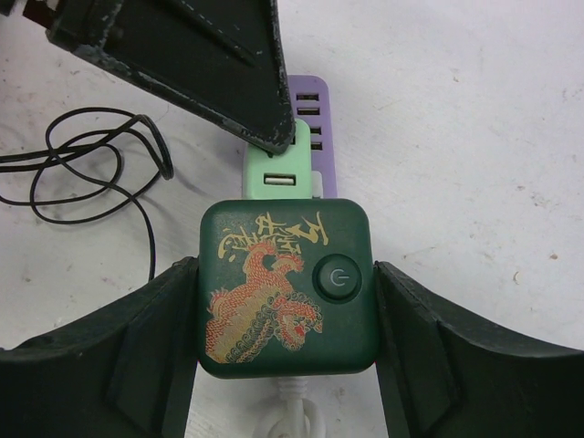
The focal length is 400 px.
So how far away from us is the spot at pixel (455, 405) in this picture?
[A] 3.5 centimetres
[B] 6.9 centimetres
[B] 6.9 centimetres
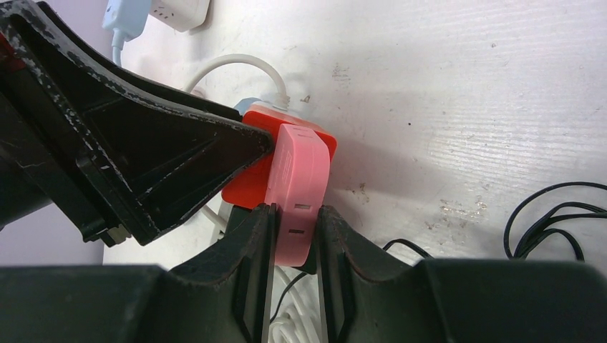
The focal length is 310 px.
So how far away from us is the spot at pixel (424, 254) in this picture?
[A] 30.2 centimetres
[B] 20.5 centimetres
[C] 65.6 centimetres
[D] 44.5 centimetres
[B] 20.5 centimetres
